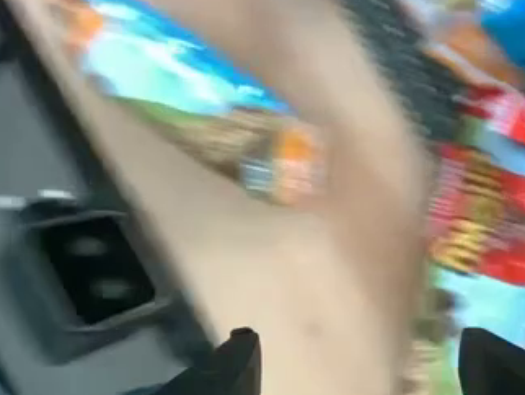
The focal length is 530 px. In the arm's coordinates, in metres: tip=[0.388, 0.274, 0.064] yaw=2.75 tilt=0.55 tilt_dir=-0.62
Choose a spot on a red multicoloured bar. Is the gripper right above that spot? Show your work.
Red multicoloured bar: at (488, 221)
Spot straight below the gripper: (444, 303)
Gap right in the image ≈ 0.010 m
Gap up in the image ≈ 0.024 m
Image right, in the arm's axes = (cos(yaw), sin(yaw)) = (cos(2.75), sin(2.75)) = (-0.924, 0.382)
Image up, in the arm's axes = (-sin(yaw), cos(yaw)) = (-0.382, -0.924)
Move = gap right × image right + gap up × image up = 0.010 × (-0.924, 0.382) + 0.024 × (-0.382, -0.924) = (-0.018, -0.018) m
Goal = tip + move = (0.388, 0.274) + (-0.018, -0.018) = (0.370, 0.256) m
Length of the move = √((-0.018)² + (-0.018)²) = 0.025 m
Lined up (within 0.02 m)? 0.025 ≥ 0.02, so no
